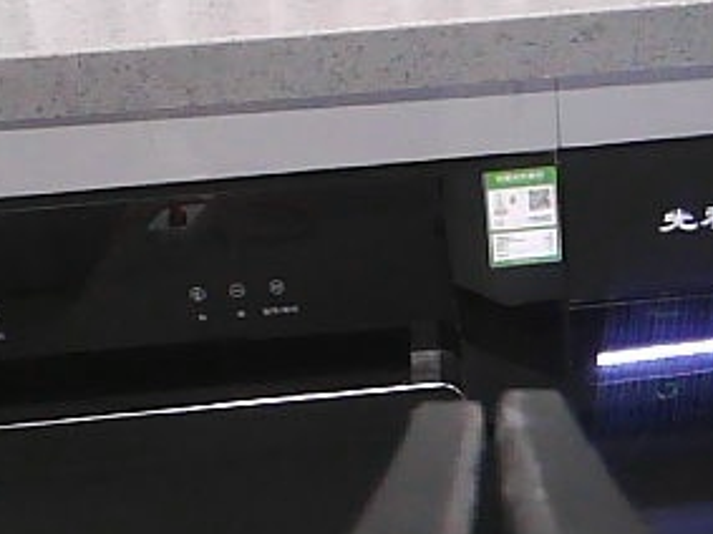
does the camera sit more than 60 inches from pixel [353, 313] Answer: no
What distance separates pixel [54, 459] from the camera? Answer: Looks like 33 inches.
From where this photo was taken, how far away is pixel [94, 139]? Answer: It's roughly 30 inches from the lens.
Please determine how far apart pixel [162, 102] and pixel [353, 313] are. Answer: Estimated: 7 inches.
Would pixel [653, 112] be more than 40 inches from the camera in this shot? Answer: no
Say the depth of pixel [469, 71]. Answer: Pixel [469, 71] sits about 28 inches away.
